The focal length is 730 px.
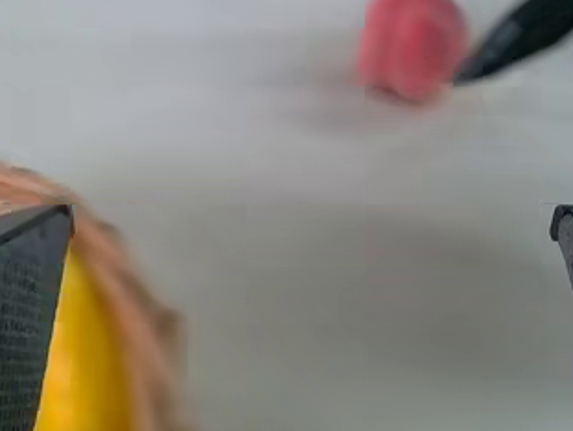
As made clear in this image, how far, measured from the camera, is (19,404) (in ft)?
0.27

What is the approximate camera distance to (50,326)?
0.314 ft

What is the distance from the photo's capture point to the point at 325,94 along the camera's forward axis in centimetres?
39.4

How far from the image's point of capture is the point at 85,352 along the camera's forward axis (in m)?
0.15

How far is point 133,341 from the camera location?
0.15 metres

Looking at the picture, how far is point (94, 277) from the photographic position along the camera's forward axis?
16.2cm

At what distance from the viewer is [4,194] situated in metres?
0.18

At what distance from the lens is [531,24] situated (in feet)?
0.88
